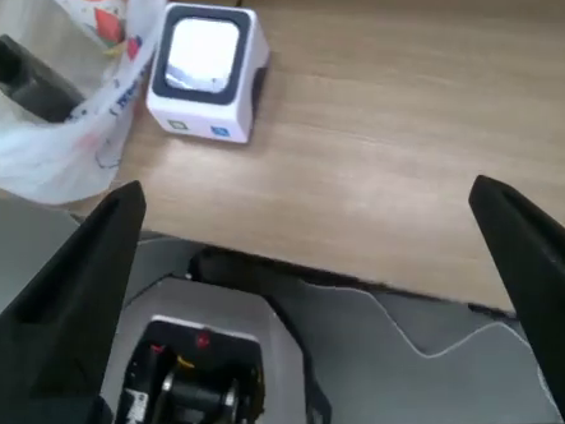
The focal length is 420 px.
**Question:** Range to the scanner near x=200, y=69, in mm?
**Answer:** Roughly 387 mm

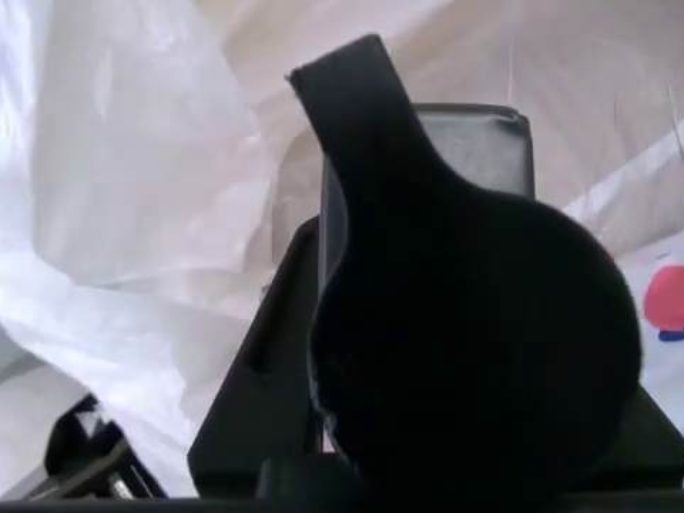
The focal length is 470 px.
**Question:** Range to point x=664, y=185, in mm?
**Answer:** Roughly 165 mm

